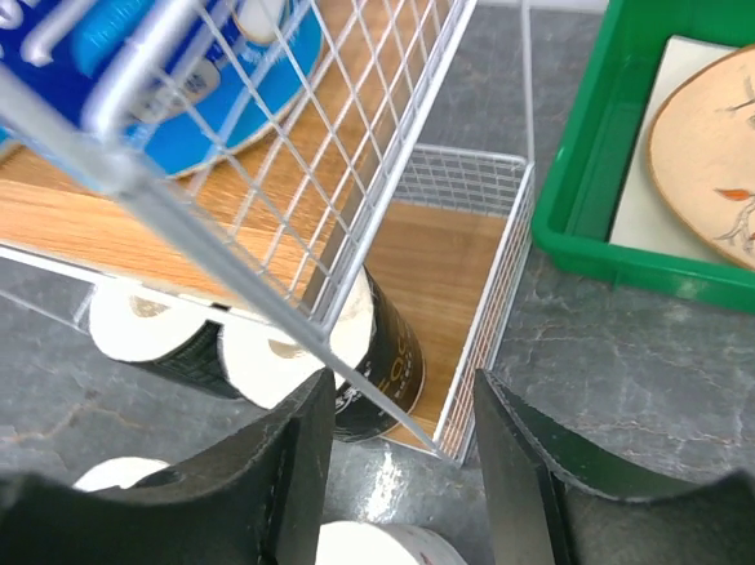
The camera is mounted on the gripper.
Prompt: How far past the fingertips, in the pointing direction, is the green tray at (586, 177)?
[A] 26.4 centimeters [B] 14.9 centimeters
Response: A

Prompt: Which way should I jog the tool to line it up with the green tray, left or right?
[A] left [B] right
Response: B

